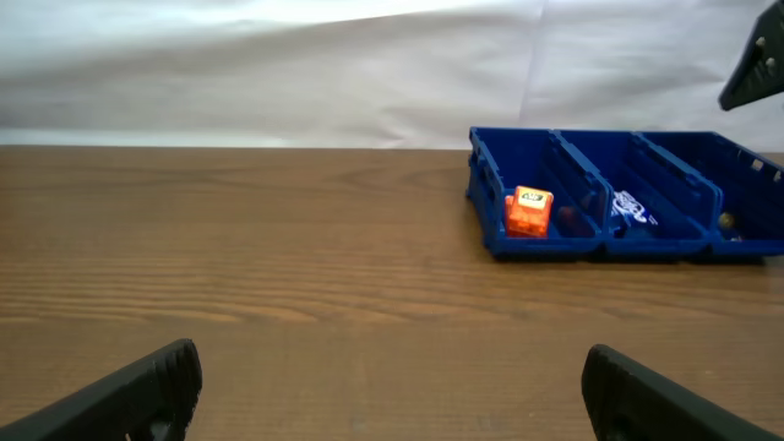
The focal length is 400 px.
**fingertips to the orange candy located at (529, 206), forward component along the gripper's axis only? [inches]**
Around 11.5 inches to go.

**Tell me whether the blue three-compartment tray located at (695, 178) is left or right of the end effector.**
Confirmed: right.

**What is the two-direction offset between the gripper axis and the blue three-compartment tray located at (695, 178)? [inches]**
The gripper should go 10.8 inches to the right and 2.2 inches down.

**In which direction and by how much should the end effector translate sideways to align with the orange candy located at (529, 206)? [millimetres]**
That's 125 millimetres to the right.

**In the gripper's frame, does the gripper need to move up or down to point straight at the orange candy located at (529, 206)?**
For pointing at the orange candy located at (529, 206), the required vertical shift in the tool frame is down.

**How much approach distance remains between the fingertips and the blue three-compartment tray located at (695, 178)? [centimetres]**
29.7 centimetres.

